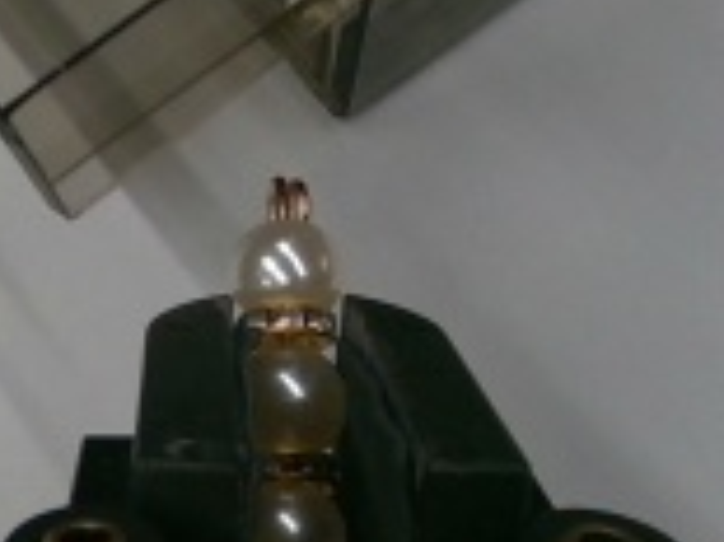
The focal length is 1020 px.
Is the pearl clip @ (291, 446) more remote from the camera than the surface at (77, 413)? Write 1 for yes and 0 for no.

0

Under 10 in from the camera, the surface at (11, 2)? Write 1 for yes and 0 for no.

1

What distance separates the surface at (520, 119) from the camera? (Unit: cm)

20.8 cm or so.

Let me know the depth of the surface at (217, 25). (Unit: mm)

The camera is 149 mm from the surface at (217, 25).

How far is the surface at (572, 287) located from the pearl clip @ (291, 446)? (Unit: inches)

I'd say 4.7 in.

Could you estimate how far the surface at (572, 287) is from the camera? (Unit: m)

It's roughly 0.199 m from the lens.

